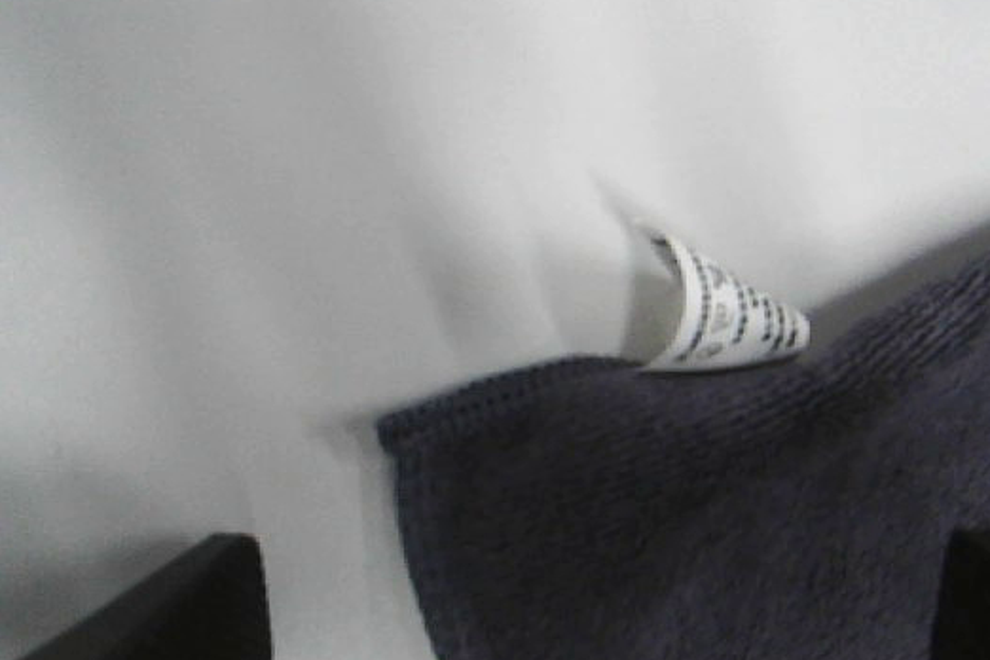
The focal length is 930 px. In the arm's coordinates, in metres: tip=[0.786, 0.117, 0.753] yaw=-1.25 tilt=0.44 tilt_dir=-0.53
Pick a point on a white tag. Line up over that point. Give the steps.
White tag: pixel (733, 325)
Going straight down, the gripper lands at: (557, 560)
Offset right in the picture ~ 0.022 m
Offset up in the picture ~ 0.036 m
Picture right, in the arm's axes = (cos(yaw), sin(yaw)) = (cos(-1.25), sin(-1.25)) = (0.315, -0.949)
Picture up, in the arm's axes = (-sin(yaw), cos(yaw)) = (0.949, 0.315)
Move = offset right * picture right + offset up * picture up = 0.022 * (0.315, -0.949) + 0.036 * (0.949, 0.315) = (0.041, -0.010) m
Goal = tip + move = (0.786, 0.117) + (0.041, -0.010) = (0.827, 0.107) m
Distance to move = sqrt(0.041**2 + (-0.010)**2) = 0.042 m
Lined up to begin with (within 0.02 m)? 0.042 >= 0.02, so no
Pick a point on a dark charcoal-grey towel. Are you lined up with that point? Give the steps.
Dark charcoal-grey towel: pixel (674, 575)
Going straight down, the gripper lands at: (557, 560)
Offset right in the picture ~ 0.019 m
Offset up in the picture ~ -0.004 m
Picture right, in the arm's axes = (cos(yaw), sin(yaw)) = (cos(-1.25), sin(-1.25)) = (0.315, -0.949)
Picture up, in the arm's axes = (-sin(yaw), cos(yaw)) = (0.949, 0.315)
Move = offset right * picture right + offset up * picture up = 0.019 * (0.315, -0.949) + (-0.004) * (0.949, 0.315) = (0.002, -0.019) m
Goal = tip + move = (0.786, 0.117) + (0.002, -0.019) = (0.788, 0.098) m
Distance to move = sqrt(0.002**2 + (-0.019)**2) = 0.019 m
Lined up (within 0.02 m)? 0.019 < 0.02, so yes
